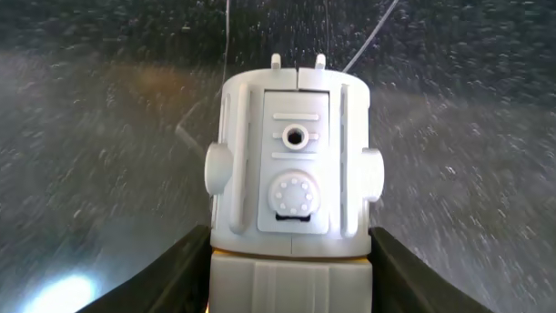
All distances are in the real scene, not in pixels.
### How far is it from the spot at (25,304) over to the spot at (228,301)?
Somewhere around 13.8 cm.

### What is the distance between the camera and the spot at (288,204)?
Roughly 7.1 cm.

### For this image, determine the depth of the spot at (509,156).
About 16.2 cm from the camera.

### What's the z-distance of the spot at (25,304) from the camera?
About 14.2 cm.

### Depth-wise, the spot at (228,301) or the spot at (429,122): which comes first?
That would be the spot at (228,301).

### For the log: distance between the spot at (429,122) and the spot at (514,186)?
Roughly 5.4 cm.

